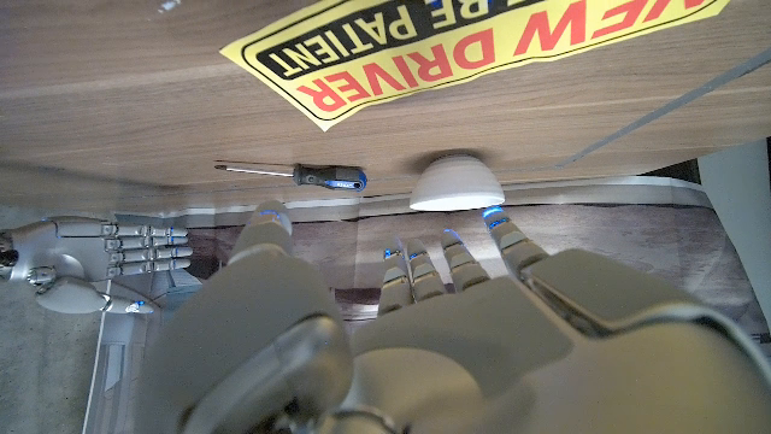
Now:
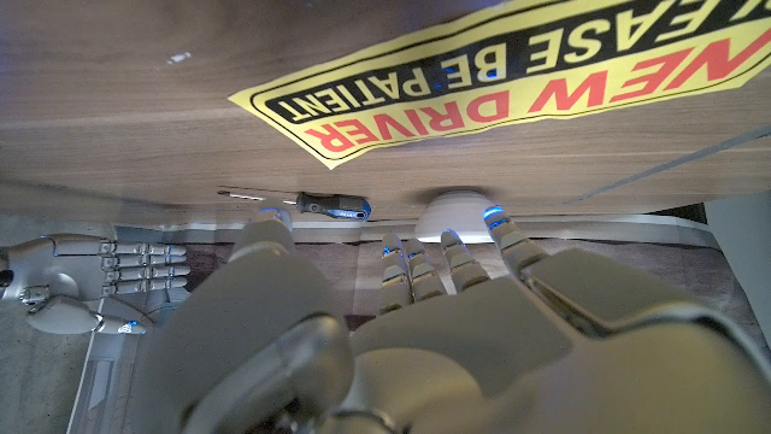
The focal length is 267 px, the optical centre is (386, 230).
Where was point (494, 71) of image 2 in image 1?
[476, 5]
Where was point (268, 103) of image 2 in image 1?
[258, 56]
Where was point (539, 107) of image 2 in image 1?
[524, 48]
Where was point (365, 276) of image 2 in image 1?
[365, 251]
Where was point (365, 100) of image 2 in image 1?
[354, 48]
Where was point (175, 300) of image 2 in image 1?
[180, 285]
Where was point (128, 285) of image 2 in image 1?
[132, 266]
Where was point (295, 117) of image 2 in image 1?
[287, 72]
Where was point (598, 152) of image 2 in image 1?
[586, 101]
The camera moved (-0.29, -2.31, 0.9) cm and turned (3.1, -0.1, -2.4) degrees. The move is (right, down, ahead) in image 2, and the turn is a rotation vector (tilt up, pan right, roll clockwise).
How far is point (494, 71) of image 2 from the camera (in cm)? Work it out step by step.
Match in image 1: (476, 5)
Lens distortion: small, but non-square pixels can throw off triangulation
Depth by eye ≈ 13.4 cm
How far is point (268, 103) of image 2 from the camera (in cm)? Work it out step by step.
Match in image 1: (258, 56)
Lens distortion: small, but non-square pixels can throw off triangulation
Depth by eye ≈ 16.4 cm
